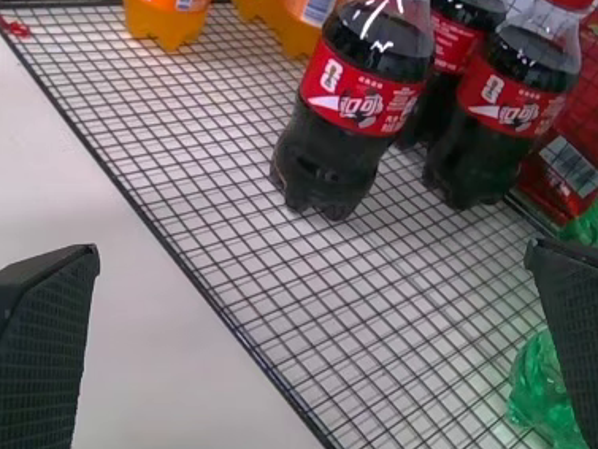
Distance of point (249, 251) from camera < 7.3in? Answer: No
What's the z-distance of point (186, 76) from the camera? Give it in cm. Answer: 44.5cm
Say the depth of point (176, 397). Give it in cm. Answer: 25.3cm
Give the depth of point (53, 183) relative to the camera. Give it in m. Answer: 0.318m
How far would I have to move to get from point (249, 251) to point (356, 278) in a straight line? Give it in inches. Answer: 2.4in
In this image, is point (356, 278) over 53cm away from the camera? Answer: No
